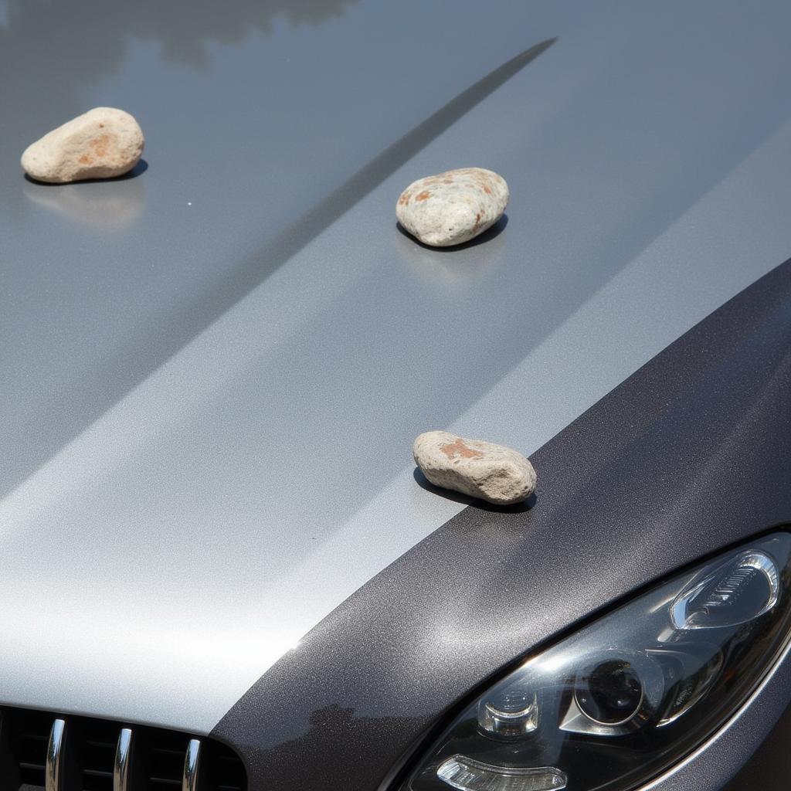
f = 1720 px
Lengthwise, the stone at x=473, y=467 comes in at around 0.12 metres.
Measured from the camera, the stone at x=473, y=467 is 1.60 metres away.
